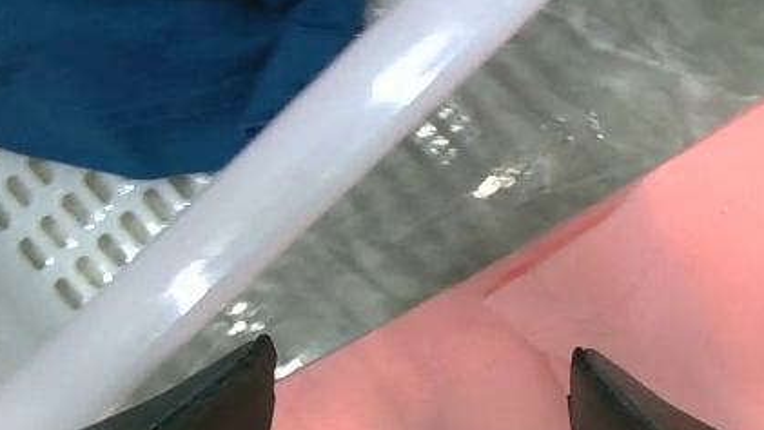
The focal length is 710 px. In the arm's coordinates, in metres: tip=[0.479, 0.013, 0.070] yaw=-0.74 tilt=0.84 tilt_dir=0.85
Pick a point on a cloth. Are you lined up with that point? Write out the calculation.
Cloth: pixel (95, 0)
Spot straight below the gripper: (435, 331)
Offset right in the image ≈ -0.078 m
Offset up in the image ≈ 0.081 m
Image right, in the arm's axes = (cos(yaw), sin(yaw)) = (cos(-0.74), sin(-0.74)) = (0.738, -0.674)
Image up, in the arm's axes = (-sin(yaw), cos(yaw)) = (0.674, 0.738)
Move = offset right · image right + offset up · image up = -0.078 · (0.738, -0.674) + 0.081 · (0.674, 0.738) = (-0.003, 0.112) m
New position = tip + move = (0.479, 0.013) + (-0.003, 0.112) = (0.476, 0.125) m
Length of the move = √((-0.003)² + 0.112²) = 0.112 m
Lined up (within 0.02 m)? 0.112 ≥ 0.02, so no
